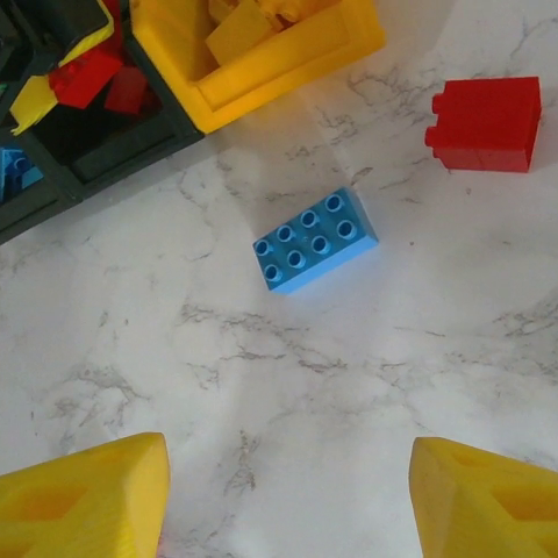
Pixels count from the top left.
### Would a straight approach by the gripper miss the blue lego located at (331, 231) by more than 2 in?
no

### Which way do you shift the gripper sideways to narrow the gap between it and the red lego located at (485, 130)?
right

### To put the red lego located at (485, 130) where the yellow bin located at (342, 34) is, should it go right or left in the photo?
left

### Relative to the blue lego located at (331, 231), is the red lego located at (485, 130) up or down in the image?
up

### To reach the yellow bin located at (342, 34) in this image, which way should the blue lego located at (331, 231) go vertically?
up

